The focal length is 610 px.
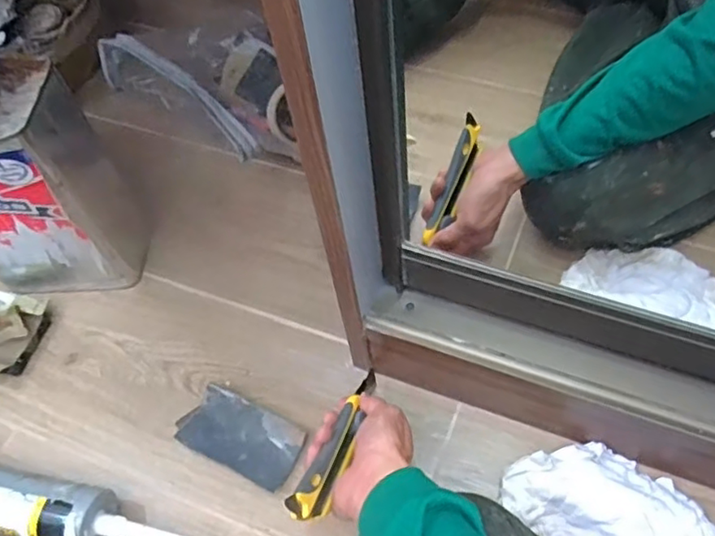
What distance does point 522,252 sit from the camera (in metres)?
0.698

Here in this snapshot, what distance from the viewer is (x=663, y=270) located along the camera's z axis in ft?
2.148

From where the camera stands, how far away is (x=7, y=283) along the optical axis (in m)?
0.708

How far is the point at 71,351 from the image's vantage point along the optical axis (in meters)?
0.682

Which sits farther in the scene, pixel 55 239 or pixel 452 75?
pixel 452 75

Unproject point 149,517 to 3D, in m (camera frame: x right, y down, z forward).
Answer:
(-0.188, 0.227, 0.572)

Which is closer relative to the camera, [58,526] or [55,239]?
[58,526]

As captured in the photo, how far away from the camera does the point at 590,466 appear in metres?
0.533

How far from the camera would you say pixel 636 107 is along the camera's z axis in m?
0.558

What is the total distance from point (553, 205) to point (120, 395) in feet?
1.609

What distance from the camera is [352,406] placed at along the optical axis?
0.556 metres

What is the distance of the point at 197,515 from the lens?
571mm

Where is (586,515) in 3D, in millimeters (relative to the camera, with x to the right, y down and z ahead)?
(197, 213, 511)

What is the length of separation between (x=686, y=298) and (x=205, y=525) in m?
0.531

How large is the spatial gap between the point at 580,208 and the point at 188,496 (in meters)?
0.473

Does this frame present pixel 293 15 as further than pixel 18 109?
No

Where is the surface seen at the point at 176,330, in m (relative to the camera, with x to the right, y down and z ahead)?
(-0.196, 0.068, 0.685)

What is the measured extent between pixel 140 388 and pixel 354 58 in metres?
0.440

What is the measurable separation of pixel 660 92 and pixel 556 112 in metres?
0.094

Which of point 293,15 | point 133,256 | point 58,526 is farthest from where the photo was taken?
point 133,256

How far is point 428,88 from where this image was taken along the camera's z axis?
0.891 metres

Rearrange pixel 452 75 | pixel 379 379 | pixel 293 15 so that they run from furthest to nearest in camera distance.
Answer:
pixel 452 75 → pixel 379 379 → pixel 293 15

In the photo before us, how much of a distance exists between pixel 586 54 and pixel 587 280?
0.307 m
